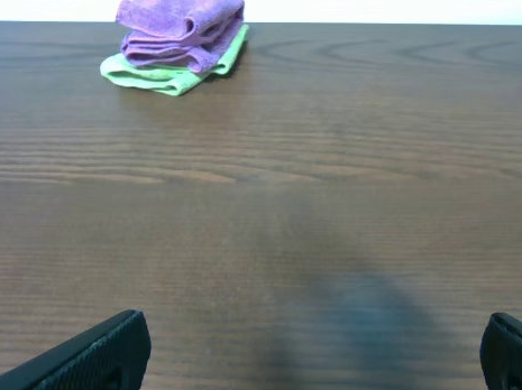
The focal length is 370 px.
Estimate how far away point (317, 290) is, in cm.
24.9
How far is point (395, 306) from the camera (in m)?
0.242
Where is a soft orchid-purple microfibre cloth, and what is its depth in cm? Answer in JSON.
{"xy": [181, 20], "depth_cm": 38.5}
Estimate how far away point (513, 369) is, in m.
0.081
